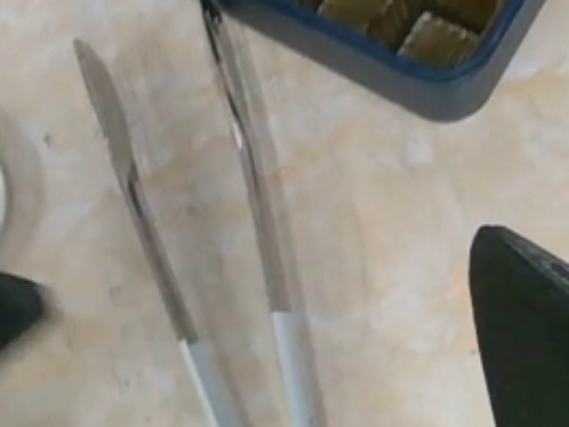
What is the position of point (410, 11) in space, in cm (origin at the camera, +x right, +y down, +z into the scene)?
(5.6, -9.0, 41.0)

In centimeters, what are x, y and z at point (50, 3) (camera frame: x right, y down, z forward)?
(-12.1, -10.8, 46.7)

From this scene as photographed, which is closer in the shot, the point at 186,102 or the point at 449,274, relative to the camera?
the point at 449,274

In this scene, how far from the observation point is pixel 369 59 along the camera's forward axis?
14.75 inches

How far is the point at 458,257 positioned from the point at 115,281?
15.4cm

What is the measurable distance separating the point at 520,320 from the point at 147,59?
0.349 metres

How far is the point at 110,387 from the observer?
0.422 meters

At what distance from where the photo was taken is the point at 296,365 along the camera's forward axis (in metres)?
0.406

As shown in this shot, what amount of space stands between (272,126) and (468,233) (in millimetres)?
100

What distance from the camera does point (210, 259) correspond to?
42.5cm

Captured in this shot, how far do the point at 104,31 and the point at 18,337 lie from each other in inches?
8.87

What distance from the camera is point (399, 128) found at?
1.373ft

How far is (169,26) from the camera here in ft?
1.479

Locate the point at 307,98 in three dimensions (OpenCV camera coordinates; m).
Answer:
(0.010, -0.054, 0.430)

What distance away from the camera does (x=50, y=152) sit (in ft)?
1.477

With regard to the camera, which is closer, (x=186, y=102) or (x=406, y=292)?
(x=406, y=292)

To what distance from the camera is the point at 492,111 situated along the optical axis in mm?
412

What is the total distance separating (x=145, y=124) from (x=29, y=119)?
62mm

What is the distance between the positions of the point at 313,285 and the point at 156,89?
122mm

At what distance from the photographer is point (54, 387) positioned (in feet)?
1.402
